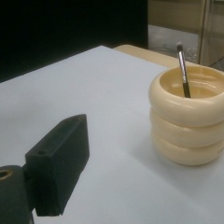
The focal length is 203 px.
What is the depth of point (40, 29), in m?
0.808
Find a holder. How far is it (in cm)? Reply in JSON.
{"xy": [192, 122], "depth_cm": 20.7}
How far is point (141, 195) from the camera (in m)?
0.229
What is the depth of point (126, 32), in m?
1.184
